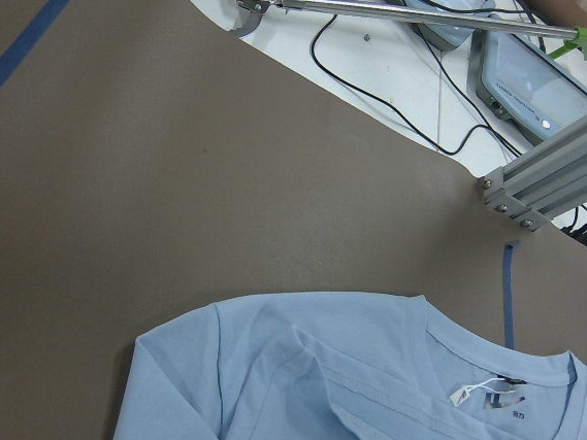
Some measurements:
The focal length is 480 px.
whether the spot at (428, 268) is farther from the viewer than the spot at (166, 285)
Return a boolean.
true

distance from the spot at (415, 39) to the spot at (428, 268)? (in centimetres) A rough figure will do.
Straight line: 48 cm.

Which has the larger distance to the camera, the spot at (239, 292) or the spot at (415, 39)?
The more distant is the spot at (415, 39).

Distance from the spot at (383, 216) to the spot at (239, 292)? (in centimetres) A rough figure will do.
Around 14 cm.

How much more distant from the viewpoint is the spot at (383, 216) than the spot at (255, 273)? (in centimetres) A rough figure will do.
8 cm, approximately.

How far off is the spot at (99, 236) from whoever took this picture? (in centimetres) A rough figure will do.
Approximately 26 cm.

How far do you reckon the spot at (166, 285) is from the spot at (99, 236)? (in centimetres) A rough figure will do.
4 cm

